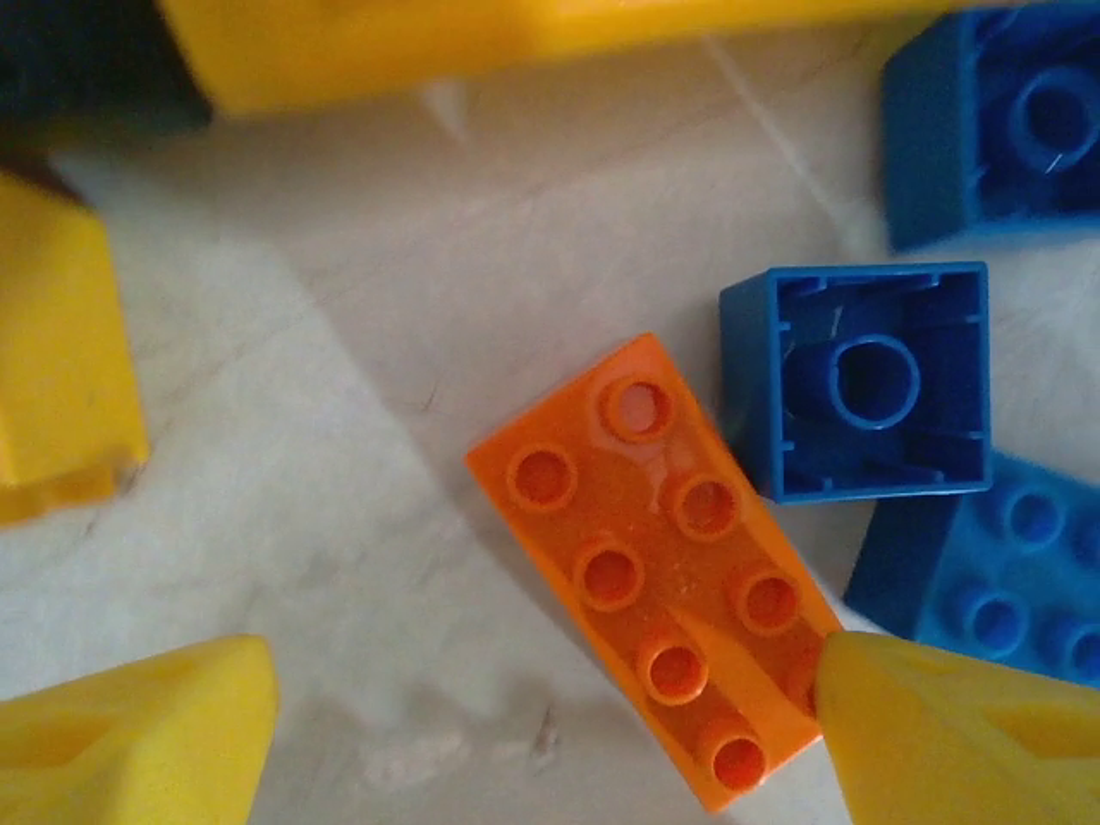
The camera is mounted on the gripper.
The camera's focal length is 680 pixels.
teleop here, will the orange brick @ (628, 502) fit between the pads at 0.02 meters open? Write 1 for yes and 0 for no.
0
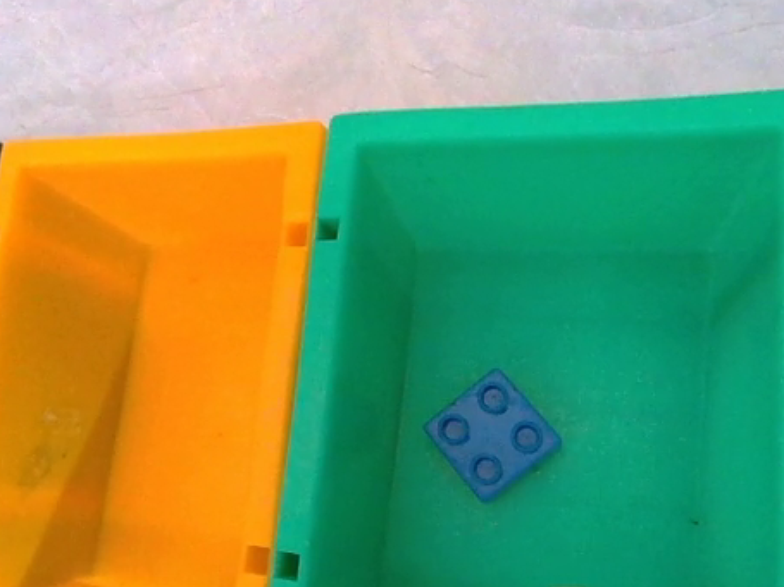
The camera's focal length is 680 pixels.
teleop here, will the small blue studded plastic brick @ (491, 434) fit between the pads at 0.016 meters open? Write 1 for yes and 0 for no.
0
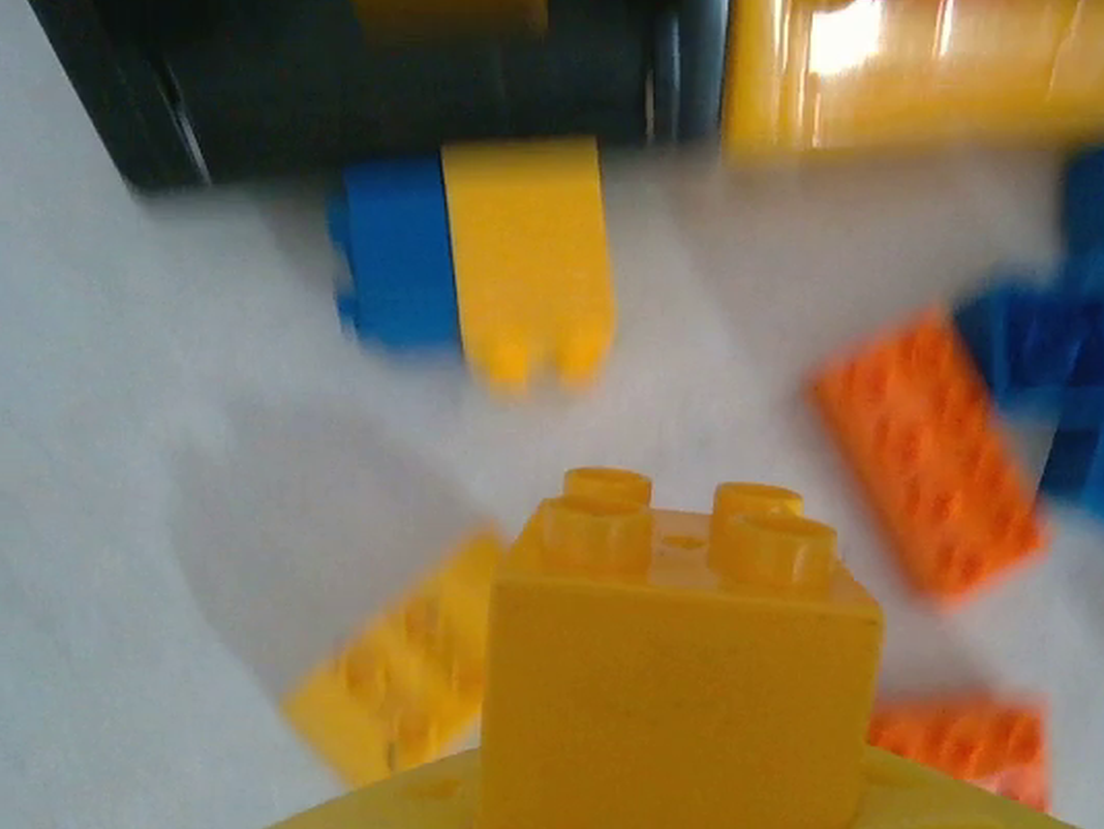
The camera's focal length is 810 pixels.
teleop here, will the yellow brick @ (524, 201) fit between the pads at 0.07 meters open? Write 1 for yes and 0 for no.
1
